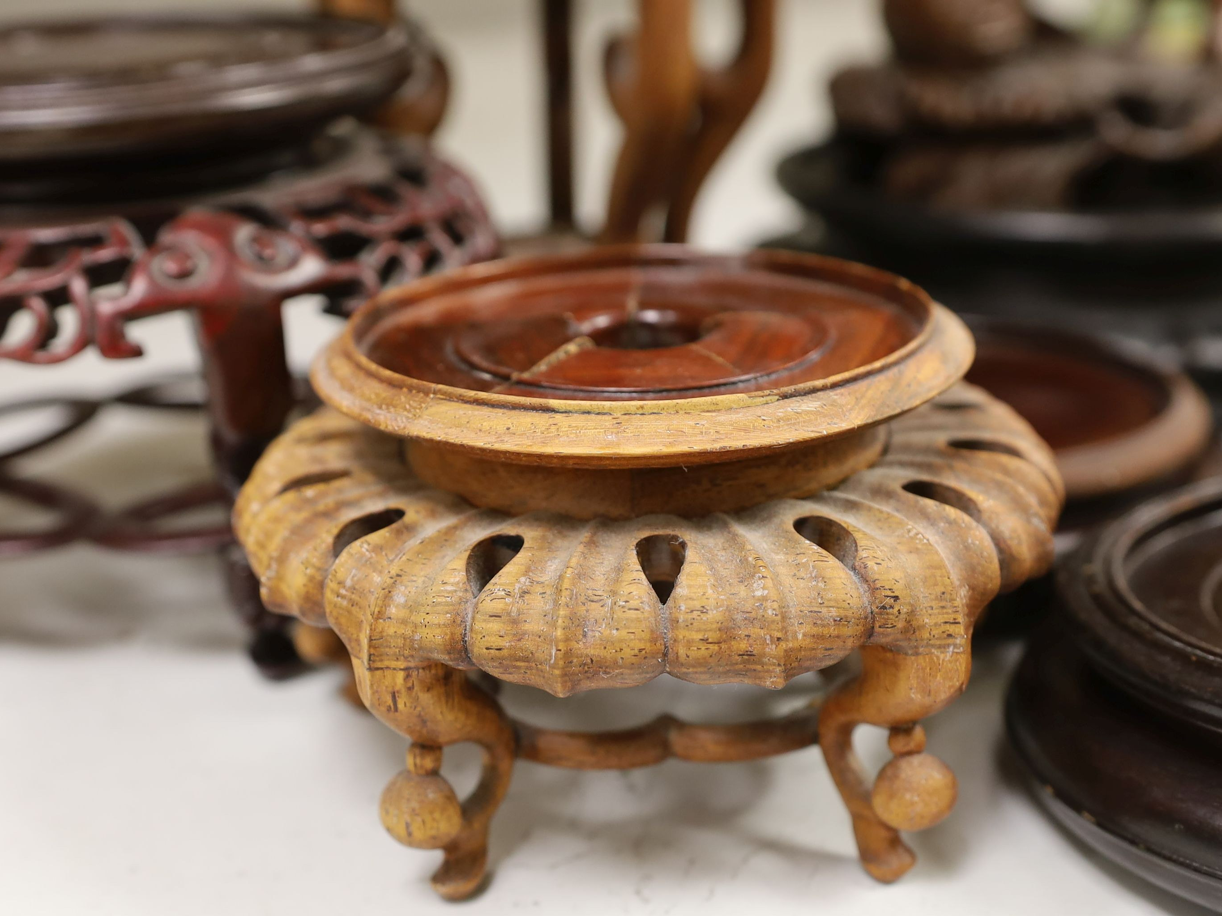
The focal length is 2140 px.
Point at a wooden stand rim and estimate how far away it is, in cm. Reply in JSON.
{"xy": [646, 418], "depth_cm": 32.9}
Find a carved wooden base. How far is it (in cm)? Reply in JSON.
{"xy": [655, 609], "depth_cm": 32.4}
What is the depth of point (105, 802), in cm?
40.3
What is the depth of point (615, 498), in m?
0.345
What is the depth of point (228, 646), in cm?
46.1
